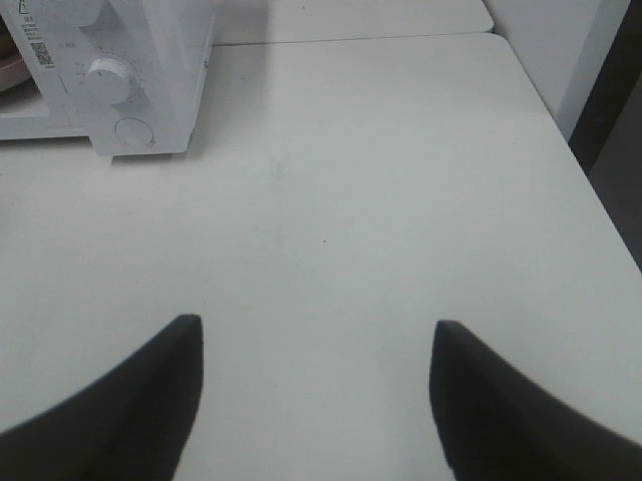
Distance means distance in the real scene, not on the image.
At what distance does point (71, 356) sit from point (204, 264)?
0.400ft

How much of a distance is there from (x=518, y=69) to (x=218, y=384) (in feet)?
1.694

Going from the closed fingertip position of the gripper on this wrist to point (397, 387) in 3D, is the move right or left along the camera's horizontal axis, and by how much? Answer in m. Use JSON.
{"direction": "right", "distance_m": 0.054}

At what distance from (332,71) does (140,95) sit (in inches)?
10.30

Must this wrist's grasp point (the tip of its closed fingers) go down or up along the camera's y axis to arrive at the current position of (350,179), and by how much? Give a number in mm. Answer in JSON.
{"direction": "up", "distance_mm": 74}

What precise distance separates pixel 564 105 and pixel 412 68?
18.4cm

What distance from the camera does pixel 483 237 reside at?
0.452 m

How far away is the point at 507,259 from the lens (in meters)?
0.436

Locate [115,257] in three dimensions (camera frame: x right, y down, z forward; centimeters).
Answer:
(-18.3, 3.1, 44.8)

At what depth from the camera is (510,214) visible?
47.0 cm

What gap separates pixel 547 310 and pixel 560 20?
0.328m

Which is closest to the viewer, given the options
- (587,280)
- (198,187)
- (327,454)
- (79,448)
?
(79,448)

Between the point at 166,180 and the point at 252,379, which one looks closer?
the point at 252,379

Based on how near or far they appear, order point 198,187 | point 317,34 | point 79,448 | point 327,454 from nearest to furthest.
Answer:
point 79,448, point 327,454, point 198,187, point 317,34

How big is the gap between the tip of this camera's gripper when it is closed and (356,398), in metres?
0.256

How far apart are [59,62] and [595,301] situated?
1.597 feet

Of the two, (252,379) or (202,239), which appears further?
(202,239)

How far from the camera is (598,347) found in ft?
1.245

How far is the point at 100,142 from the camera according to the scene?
1.636 ft

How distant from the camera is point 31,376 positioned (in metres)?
0.376

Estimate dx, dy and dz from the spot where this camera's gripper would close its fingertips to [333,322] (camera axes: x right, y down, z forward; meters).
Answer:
(0.009, 0.048, 0.278)

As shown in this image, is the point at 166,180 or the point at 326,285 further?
the point at 166,180

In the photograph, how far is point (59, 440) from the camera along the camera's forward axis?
0.063 m

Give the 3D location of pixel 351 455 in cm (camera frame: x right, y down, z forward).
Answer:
(1.9, 15.3, 33.2)

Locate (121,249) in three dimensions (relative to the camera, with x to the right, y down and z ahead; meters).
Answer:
(-0.180, 0.024, 0.453)

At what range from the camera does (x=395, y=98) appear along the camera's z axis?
0.596 m

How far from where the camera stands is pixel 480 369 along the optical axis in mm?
99
